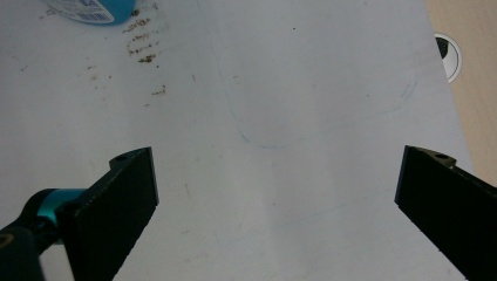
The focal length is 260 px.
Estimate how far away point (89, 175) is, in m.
0.242
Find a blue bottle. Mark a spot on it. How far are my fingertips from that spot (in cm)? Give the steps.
Where the fingertips would meet: at (268, 155), depth ≈ 11.2 cm
Blue bottle: at (94, 12), depth ≈ 21.3 cm
Forward = object depth − fingertip depth = 21.3 − 11.2 = 10.1 cm
Right of the fingertips ≈ -13.8 cm
Down from the fingertips ≈ -11.5 cm
Total distance = √(forward² + right² + down²) = √(10.1² + (-13.8)² + (-11.5)²) = 20.6 cm
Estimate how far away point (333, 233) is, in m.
0.244
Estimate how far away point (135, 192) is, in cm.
8.0
